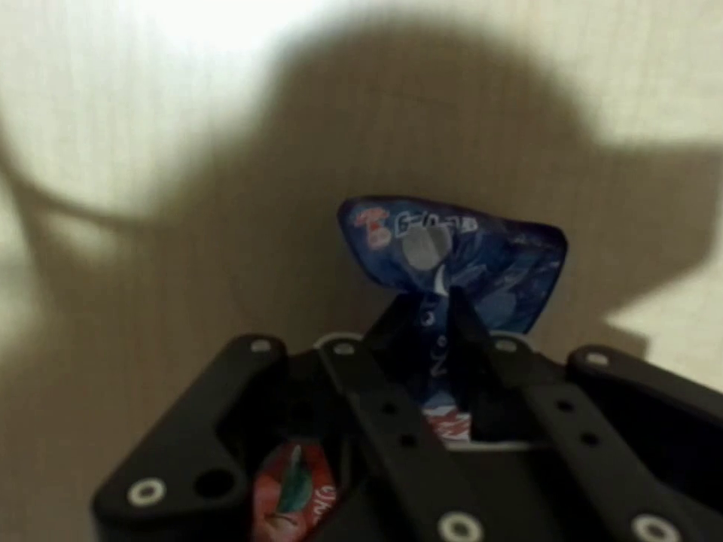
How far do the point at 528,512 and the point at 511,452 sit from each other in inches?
0.59

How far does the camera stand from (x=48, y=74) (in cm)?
16.7

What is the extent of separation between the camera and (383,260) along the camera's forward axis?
0.154 metres

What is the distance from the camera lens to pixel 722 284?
0.203 m

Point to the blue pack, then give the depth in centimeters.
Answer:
(497, 264), 15.7 centimeters

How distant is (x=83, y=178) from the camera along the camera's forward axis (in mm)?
177

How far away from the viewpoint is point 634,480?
0.081m

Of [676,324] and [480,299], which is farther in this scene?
[676,324]

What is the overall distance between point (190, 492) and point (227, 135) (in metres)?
0.122

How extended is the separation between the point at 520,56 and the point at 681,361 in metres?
0.127

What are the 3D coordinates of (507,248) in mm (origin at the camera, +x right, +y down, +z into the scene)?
(40, -6, 157)

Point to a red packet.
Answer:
(294, 489)

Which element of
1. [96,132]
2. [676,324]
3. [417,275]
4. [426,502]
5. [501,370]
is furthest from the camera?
[676,324]

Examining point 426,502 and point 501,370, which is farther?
point 501,370

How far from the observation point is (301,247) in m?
0.188

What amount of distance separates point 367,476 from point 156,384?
0.441 feet

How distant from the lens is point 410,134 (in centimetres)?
17.9

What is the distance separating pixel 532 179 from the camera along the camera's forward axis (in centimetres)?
18.6

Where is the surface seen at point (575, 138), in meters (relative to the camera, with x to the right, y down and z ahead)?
(0.068, -0.043, 0.183)
